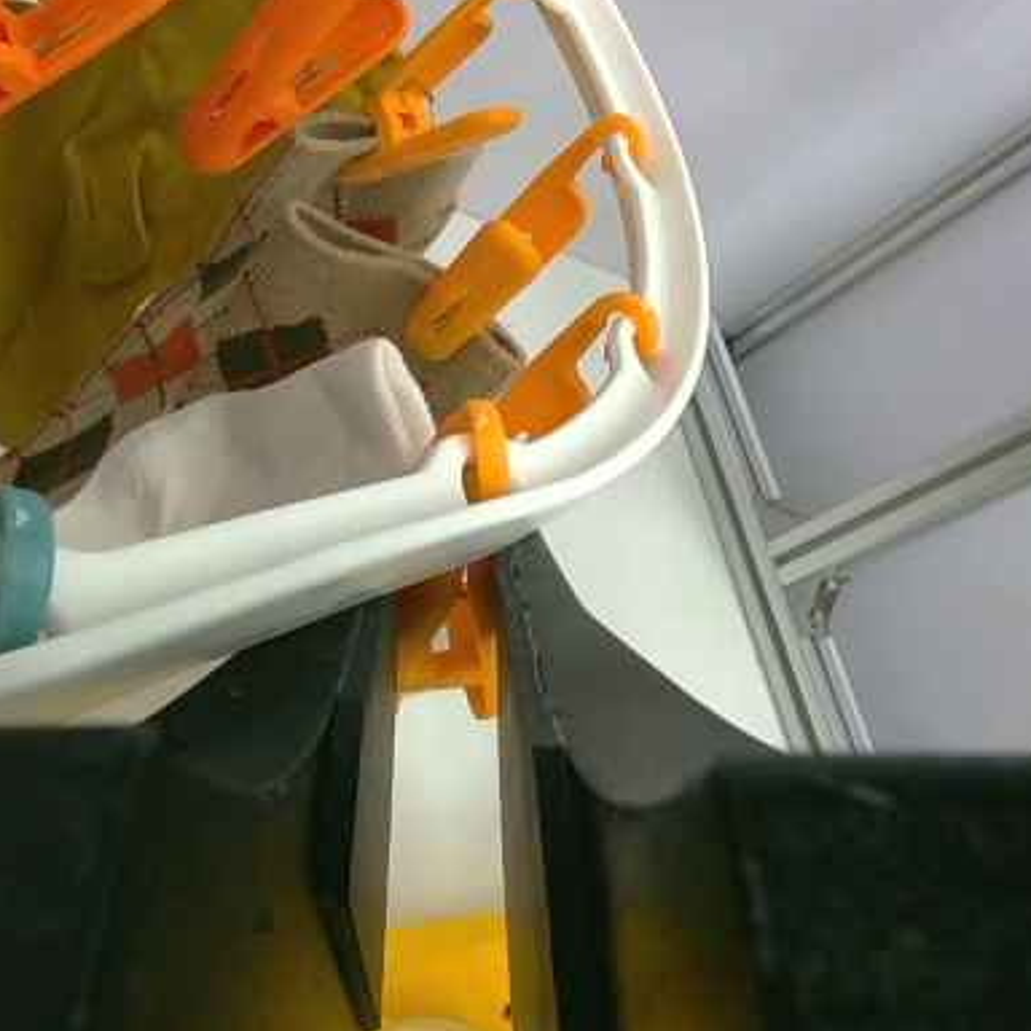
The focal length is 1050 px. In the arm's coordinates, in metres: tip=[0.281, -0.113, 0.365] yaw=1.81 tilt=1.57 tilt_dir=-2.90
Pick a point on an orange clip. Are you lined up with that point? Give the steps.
Orange clip: at (326, 25)
Spot straight below the gripper: (444, 550)
Gap right in the image ≈ -0.029 m
Gap up in the image ≈ 0.112 m
Image right, in the arm's axes = (cos(yaw), sin(yaw)) = (cos(1.81), sin(1.81)) = (-0.237, 0.972)
Image up, in the arm's axes = (-sin(yaw), cos(yaw)) = (-0.972, -0.237)
Move = gap right × image right + gap up × image up = -0.029 × (-0.237, 0.972) + 0.112 × (-0.972, -0.237) = (-0.102, -0.055) m
Target = tip + move = (0.281, -0.113) + (-0.102, -0.055) = (0.179, -0.168) m
Length of the move = √((-0.102)² + (-0.055)²) = 0.116 m
Lined up (within 0.02 m)? 0.116 ≥ 0.02, so no
